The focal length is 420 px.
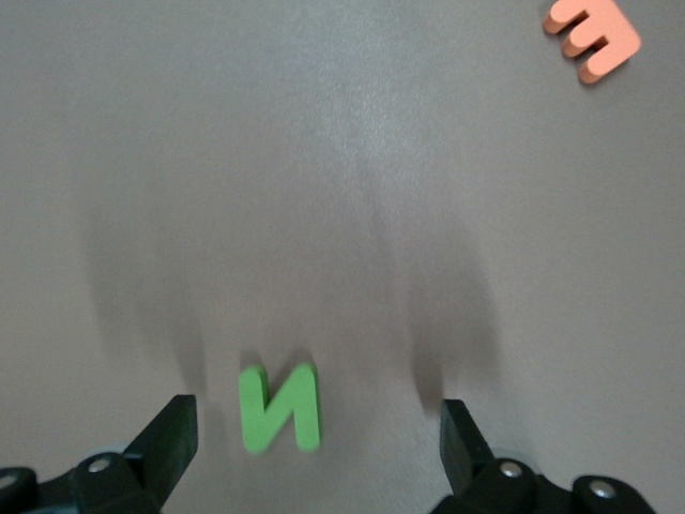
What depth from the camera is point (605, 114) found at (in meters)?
0.155

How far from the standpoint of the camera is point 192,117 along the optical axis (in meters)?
0.167

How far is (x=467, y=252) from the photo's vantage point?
16.0cm

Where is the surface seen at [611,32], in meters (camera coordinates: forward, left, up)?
(0.149, -0.096, 0.083)

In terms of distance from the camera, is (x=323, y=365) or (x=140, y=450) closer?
(x=140, y=450)

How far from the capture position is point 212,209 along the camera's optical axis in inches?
6.55

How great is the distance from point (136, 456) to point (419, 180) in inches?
5.12

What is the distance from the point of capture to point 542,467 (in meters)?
0.159

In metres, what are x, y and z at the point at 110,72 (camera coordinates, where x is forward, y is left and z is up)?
(0.169, 0.096, 0.078)

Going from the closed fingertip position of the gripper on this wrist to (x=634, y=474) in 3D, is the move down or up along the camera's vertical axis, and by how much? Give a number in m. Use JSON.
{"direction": "down", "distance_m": 0.019}

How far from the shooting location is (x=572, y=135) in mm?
156

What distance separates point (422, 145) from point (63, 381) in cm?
17.6

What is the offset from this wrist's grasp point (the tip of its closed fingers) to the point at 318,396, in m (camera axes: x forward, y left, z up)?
(-0.001, 0.000, 0.009)

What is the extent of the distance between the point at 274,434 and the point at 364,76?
0.144 metres

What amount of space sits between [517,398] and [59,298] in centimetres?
19.0

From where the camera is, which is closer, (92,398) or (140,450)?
(140,450)

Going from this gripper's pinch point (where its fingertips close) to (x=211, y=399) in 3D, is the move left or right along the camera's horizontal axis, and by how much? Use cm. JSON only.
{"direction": "left", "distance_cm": 4.4}

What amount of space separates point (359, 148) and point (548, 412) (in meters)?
0.125

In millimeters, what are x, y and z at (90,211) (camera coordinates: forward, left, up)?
(170, 105, 21)

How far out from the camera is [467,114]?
15.9 cm

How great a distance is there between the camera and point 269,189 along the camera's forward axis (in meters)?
0.165

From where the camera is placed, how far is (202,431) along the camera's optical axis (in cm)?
16.8

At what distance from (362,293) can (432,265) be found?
0.030 meters

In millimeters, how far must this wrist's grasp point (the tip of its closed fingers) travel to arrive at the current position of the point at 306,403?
10

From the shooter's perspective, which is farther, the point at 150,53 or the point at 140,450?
the point at 150,53
